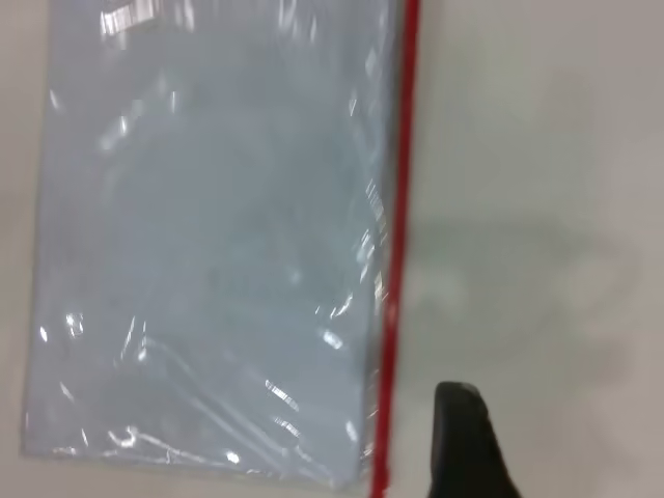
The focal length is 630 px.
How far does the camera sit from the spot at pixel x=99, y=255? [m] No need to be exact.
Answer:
0.41
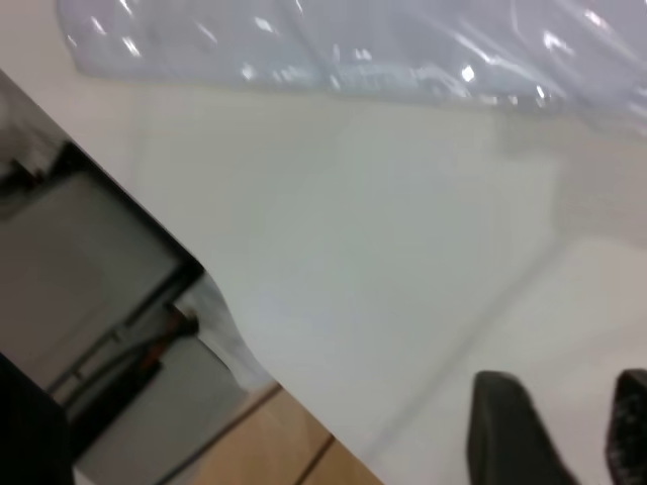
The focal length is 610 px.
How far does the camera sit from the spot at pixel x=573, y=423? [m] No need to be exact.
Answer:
0.23
